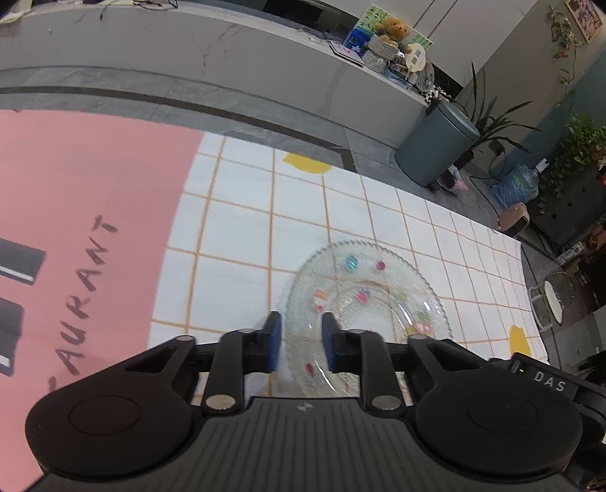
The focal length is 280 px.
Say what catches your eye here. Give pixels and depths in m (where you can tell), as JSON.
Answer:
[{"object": "glass plate", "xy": [369, 302]}, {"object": "tablecloth", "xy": [242, 235], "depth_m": 0.191}]

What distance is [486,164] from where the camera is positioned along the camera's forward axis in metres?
1.747

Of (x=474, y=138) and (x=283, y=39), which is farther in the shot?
(x=474, y=138)

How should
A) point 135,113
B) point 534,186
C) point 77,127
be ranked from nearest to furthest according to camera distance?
point 77,127 → point 135,113 → point 534,186

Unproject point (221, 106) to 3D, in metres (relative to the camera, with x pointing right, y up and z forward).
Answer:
(-0.311, 0.552, 0.935)

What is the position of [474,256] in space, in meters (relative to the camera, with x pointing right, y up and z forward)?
(0.224, -0.005, 0.324)

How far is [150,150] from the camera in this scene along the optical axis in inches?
7.67

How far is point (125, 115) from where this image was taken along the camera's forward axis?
721 mm

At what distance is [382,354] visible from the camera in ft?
0.277

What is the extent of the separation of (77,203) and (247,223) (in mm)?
127

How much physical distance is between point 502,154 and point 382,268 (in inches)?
84.87

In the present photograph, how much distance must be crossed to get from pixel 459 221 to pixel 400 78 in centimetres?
110.4

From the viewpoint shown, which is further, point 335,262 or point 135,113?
point 135,113

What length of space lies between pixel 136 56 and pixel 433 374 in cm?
132.3

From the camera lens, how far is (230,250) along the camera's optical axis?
0.181 metres

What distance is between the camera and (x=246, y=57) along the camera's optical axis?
0.909m

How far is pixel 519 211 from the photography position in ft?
4.574

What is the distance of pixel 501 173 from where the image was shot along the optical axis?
1.699 metres
